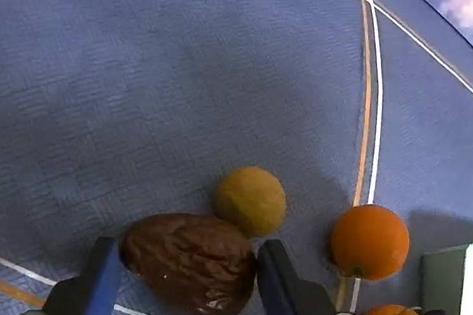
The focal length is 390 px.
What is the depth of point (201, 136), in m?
0.15
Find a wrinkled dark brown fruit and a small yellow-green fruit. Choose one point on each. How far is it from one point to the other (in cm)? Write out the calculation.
Wrinkled dark brown fruit: at (190, 273), depth ≈ 11.2 cm
Small yellow-green fruit: at (249, 201), depth ≈ 13.4 cm
Difference in the image plane ≈ 2.8 cm
Depth difference = 13.4 − 11.2 = 2.2 cm
Distance = √(difference in the image plane² + depth difference²) = √(2.8² + 2.2²) = 3.6 cm
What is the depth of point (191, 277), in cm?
11.2
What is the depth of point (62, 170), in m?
0.13
